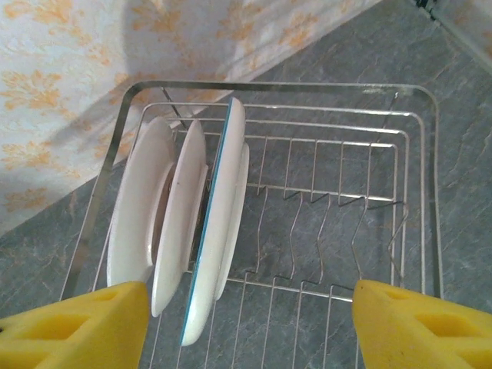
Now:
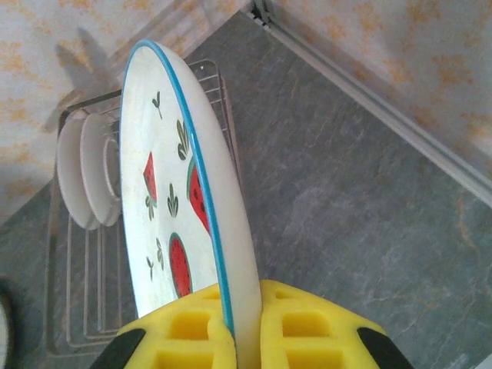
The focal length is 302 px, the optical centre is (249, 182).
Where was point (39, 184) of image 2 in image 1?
[55, 196]
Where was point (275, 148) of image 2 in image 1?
[452, 230]
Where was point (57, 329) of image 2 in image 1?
out of view
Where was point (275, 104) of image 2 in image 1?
[455, 155]
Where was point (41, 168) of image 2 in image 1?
[64, 176]
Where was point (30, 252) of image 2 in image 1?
[28, 298]
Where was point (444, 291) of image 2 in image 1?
out of view
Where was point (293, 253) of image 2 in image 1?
out of view
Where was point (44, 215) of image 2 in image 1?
[57, 244]
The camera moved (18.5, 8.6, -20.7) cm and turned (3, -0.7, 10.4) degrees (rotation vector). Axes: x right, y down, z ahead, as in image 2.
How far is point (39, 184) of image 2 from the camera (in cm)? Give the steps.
Match in image 1: (55, 196)
Lens distortion: small
With the camera's turn undone = (55, 196) rotated by (-3, 0.7, -10.4) degrees = (66, 246)
Disparity in y = 246 − 184 = 62 px
Pixels from centre = 246 − 182 = 64 px
Depth = (focal length × move down − pixels from centre × move ahead) / disparity = (302 × 8.6 − 64 × (-20.7)) / 62 = (2597.2 − (-1324.8)) / 62 = 3922 / 62 = 63.3 cm
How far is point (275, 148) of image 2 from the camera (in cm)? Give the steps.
Match in image 1: (452, 230)
Lens distortion: small
With the camera's turn undone = (452, 230) rotated by (-3, 0.7, -10.4) degrees = (466, 208)
Disparity in x = 466 − 275 = 191 px
Pixels from centre = 466 − 249 = 217 px
Depth = (focal length × move right − pixels from centre × move ahead) / disparity = (302 × 18.5 − 217 × (-20.7)) / 191 = (5587 − (-4491.9)) / 191 = 10078.9 / 191 = 52.8 cm
